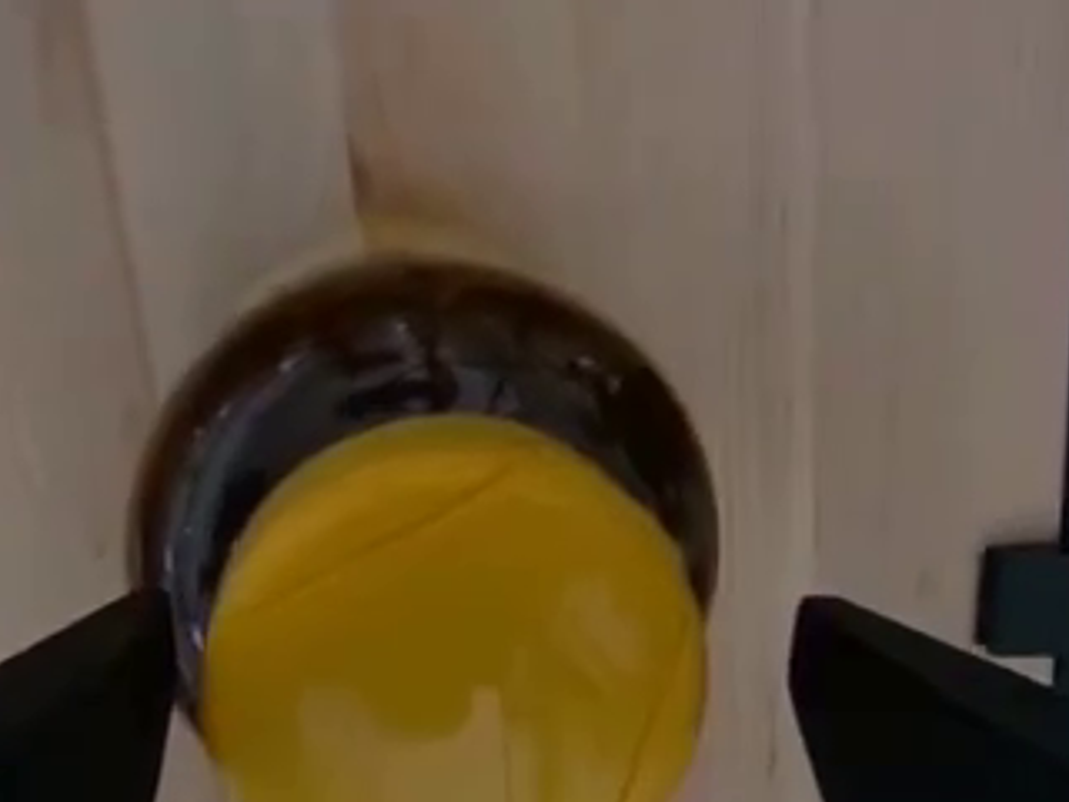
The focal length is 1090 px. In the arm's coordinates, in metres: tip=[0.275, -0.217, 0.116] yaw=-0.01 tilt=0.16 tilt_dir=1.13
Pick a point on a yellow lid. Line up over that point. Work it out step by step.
Yellow lid: at (449, 659)
Where the gripper would land: (504, 656)
Error right in the image ≈ -0.007 m
Error up in the image ≈ 0.006 m
Image right, in the arm's axes = (cos(yaw), sin(yaw)) = (cos(-0.01), sin(-0.01)) = (1.000, -0.010)
Image up, in the arm's axes = (-sin(yaw), cos(yaw)) = (0.010, 1.000)
Move = error right × image right + error up × image up = -0.007 × (1.000, -0.010) + 0.006 × (0.010, 1.000) = (-0.007, 0.006) m
Target = tip + move = (0.275, -0.217) + (-0.007, 0.006) = (0.268, -0.211) m
Length of the move = √((-0.007)² + 0.006²) = 0.009 m
Lined up to begin with (within 0.02 m)? 0.009 < 0.02, so yes
